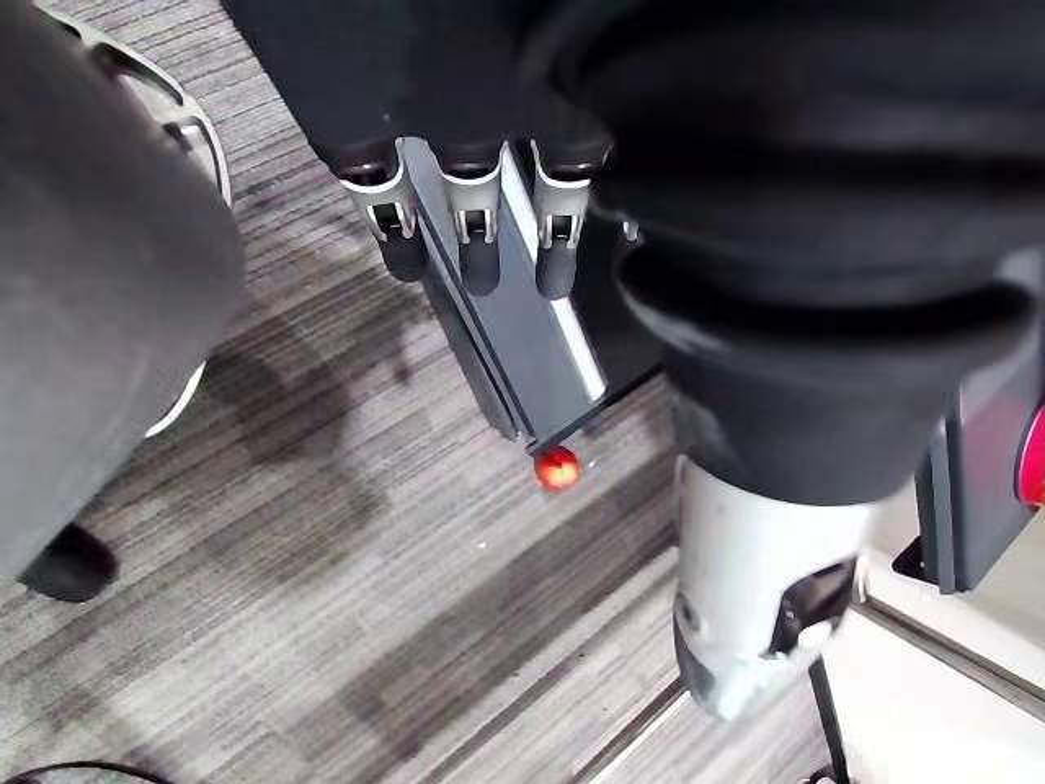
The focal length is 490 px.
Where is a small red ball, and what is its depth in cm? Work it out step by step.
Position in the image: (557, 471)
Opposite edges: (536, 479), (577, 458)
Apparent size = √((577 - 536)² + (479 - 458)²) = 46 px
Real size ≈ 6.2 cm
Depth = focal length × real size / apparent size = 490 × 6.2 / 46 = 66.0 cm
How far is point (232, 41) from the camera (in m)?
0.479
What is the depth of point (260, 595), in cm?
58.9
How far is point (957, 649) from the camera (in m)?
0.643
